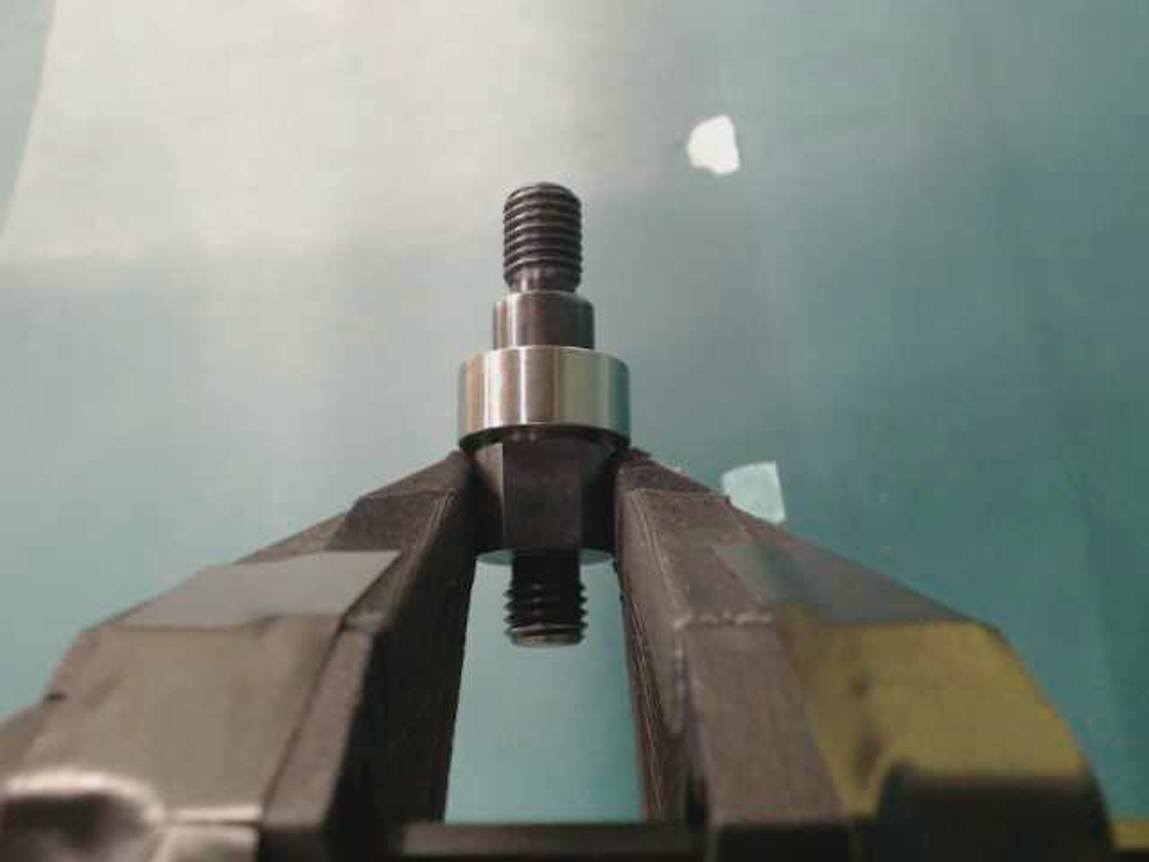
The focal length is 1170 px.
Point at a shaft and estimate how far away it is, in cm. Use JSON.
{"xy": [539, 245], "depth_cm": 16.2}
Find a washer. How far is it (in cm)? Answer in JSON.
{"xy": [539, 395], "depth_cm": 15.5}
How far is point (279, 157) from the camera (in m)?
0.286
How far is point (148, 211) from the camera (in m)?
0.286
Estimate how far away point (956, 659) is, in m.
0.072
